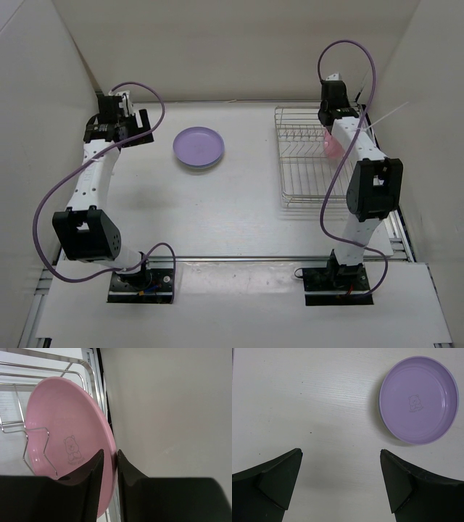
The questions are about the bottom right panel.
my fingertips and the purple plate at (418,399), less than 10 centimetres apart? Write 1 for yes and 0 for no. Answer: 0
